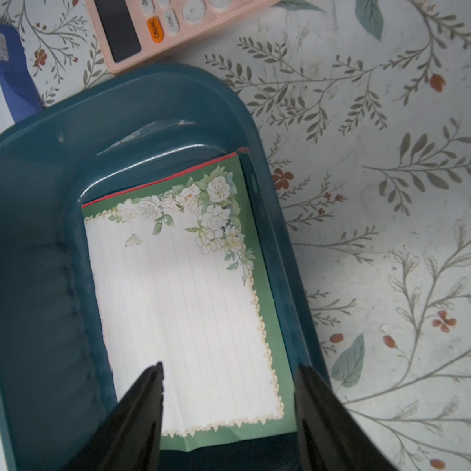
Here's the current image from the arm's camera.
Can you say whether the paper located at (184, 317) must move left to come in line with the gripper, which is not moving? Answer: no
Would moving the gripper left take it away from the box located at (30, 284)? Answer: no
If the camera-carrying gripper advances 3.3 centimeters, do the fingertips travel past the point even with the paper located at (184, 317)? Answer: no
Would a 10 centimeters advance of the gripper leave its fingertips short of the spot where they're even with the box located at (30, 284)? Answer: no
